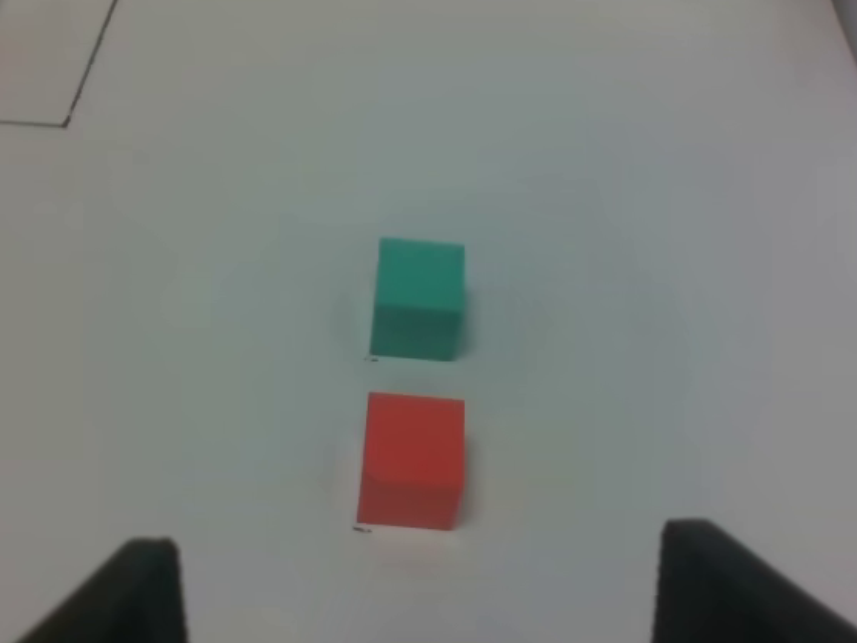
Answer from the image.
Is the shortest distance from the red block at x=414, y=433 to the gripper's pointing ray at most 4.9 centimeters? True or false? false
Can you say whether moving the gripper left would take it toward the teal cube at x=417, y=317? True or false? false
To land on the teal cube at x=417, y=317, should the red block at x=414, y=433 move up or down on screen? up
